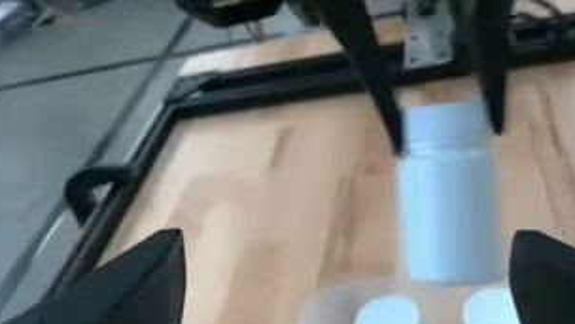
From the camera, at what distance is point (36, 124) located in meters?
3.026

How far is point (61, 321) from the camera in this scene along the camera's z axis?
7.2cm

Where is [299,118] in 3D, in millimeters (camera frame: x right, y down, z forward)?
(14, -48, 675)

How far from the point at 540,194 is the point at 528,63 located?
0.684 feet

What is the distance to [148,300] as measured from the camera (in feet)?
0.281

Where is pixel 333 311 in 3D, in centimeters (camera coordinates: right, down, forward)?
(3.3, 10.8, 44.3)

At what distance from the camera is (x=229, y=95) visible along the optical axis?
29.06 inches

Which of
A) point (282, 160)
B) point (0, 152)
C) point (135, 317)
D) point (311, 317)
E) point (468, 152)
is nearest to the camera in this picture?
point (135, 317)

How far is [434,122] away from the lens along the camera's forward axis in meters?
0.235

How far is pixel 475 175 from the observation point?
0.755ft

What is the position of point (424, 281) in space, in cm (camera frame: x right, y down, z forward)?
(5.3, 4.6, 23.9)

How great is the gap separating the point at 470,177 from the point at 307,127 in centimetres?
43.1

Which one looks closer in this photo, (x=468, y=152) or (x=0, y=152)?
(x=468, y=152)

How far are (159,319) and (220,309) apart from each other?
1.301ft

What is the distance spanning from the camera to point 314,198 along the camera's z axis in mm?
555

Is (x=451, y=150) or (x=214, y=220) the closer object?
(x=451, y=150)

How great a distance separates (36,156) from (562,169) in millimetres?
2635

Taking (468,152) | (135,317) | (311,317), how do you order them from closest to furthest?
(135,317) < (468,152) < (311,317)

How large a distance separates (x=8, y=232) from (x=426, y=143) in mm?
2363

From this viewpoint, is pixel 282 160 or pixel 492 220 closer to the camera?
pixel 492 220

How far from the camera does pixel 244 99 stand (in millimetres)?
728

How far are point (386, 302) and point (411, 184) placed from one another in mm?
124

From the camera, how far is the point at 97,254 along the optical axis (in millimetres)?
572
